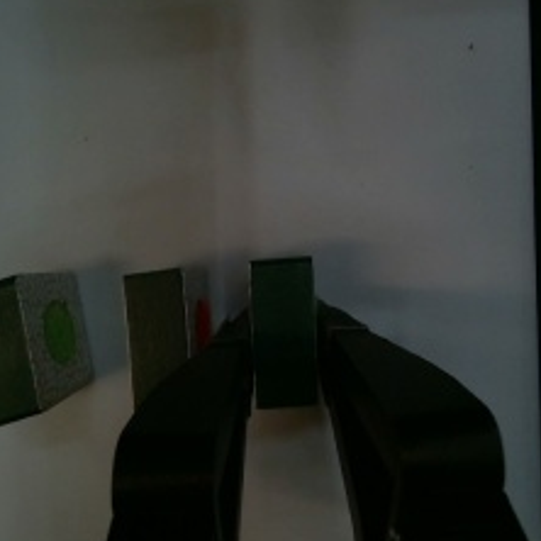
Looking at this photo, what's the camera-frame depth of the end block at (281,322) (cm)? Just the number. 12.0
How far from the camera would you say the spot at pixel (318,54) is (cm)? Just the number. 15.7
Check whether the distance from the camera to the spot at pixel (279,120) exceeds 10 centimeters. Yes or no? yes
